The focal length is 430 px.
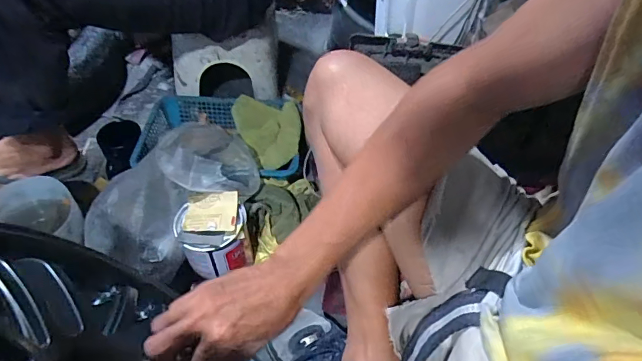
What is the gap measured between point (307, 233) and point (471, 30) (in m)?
0.401

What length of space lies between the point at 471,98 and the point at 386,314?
0.925 feet

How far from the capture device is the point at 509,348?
28.5cm

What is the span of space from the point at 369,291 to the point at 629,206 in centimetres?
33.7

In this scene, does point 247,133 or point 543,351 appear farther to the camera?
point 247,133

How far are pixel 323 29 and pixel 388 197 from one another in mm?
998

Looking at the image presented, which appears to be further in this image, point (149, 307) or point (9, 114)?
point (9, 114)

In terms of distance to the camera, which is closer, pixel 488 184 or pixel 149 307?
pixel 488 184

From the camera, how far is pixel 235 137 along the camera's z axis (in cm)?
78.1

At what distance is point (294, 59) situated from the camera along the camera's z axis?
44.21 inches

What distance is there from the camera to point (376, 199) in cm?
38.9

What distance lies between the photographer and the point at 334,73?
49.0cm

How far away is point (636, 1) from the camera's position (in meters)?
0.225

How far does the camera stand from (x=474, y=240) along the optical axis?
0.429m

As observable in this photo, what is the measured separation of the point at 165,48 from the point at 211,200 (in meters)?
0.569

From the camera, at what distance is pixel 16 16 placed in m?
0.548

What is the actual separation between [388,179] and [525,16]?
163mm

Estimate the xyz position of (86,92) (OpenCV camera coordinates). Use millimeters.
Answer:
(-489, -184, 902)

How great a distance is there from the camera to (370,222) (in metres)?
0.394

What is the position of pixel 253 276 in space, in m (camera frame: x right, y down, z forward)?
(-0.064, 0.091, 0.410)

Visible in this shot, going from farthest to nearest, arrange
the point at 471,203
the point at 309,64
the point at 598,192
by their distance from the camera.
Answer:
the point at 309,64 → the point at 471,203 → the point at 598,192

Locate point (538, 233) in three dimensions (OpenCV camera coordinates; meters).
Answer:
(0.192, 0.046, 0.382)

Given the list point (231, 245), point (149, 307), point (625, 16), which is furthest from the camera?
point (231, 245)
